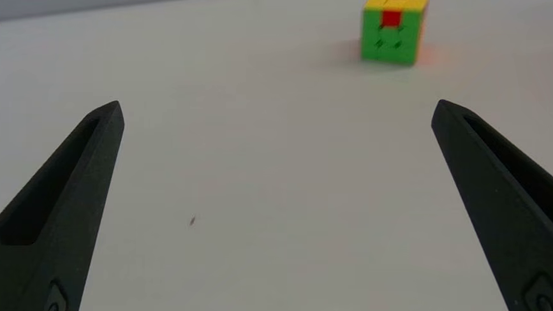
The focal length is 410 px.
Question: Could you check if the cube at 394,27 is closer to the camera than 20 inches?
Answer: Yes

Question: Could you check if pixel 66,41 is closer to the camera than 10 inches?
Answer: No

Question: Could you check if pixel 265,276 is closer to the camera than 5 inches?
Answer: No

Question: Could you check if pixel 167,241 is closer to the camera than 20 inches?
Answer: Yes

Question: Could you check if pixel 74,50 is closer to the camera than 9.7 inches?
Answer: No

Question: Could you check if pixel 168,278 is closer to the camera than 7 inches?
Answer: No

